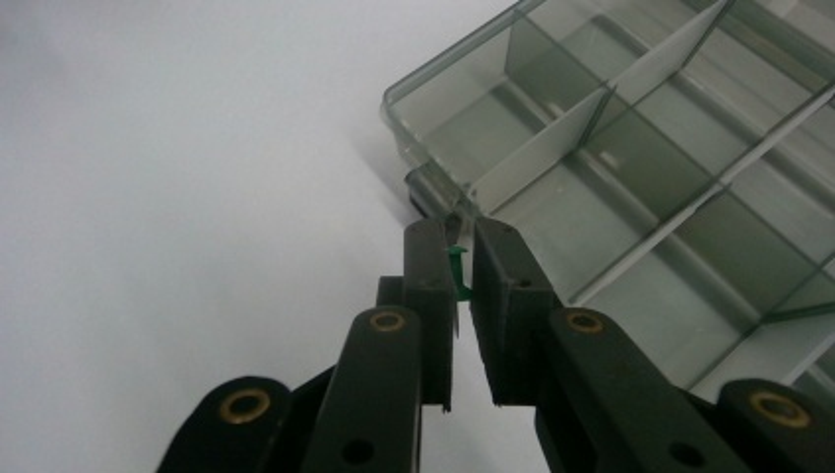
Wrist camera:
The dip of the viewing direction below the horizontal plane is 71°.
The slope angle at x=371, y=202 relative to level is 0°.
